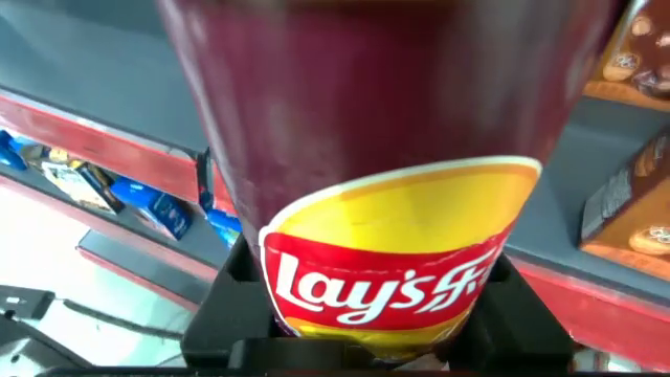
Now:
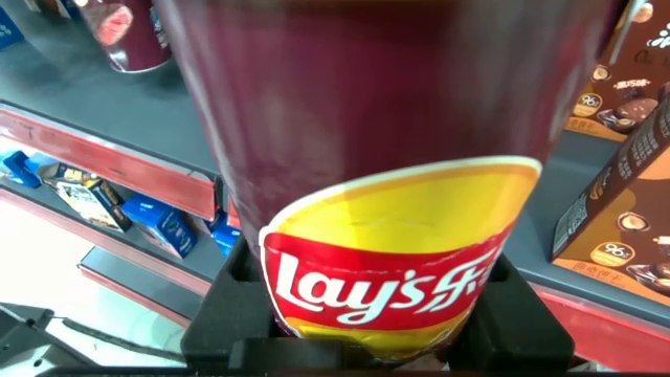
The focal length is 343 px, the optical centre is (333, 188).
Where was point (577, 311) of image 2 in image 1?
[608, 304]
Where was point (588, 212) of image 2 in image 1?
[632, 191]
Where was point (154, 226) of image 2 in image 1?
[145, 208]
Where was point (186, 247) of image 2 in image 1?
[181, 229]
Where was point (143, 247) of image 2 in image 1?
[138, 230]
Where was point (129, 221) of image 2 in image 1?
[120, 203]
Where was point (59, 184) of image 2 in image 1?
[44, 165]
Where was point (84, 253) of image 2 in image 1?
[81, 236]
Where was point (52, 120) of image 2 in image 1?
[19, 95]
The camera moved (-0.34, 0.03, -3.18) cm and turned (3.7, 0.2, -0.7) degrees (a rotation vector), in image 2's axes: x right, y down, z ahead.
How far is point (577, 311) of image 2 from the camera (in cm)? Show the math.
Same point in image 1: (608, 304)
Lens distortion: small
Corrected for the turn = (608, 304) rotated by (-3.7, -0.2, 0.7) degrees = (611, 332)
Shift in x = 611 - 577 = 34 px
Pixels from centre = 611 - 333 = 278 px
Depth = (focal length * move right - pixels from centre * move ahead) / shift = (343 * (-0.34) - 278 * (-3.18)) / 34 = (-116.62 - (-884.04)) / 34 = 767.42 / 34 = 22.6 cm
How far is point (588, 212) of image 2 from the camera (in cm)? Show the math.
Same point in image 1: (632, 191)
Lens distortion: small
Corrected for the turn = (632, 191) rotated by (-3.7, -0.2, 0.7) degrees = (631, 217)
Shift in x = 631 - 588 = 43 px
Pixels from centre = 631 - 333 = 298 px
Depth = (focal length * move right - pixels from centre * move ahead) / shift = (343 * (-0.34) - 298 * (-3.18)) / 43 = (-116.62 - (-947.64)) / 43 = 831.02 / 43 = 19.3 cm
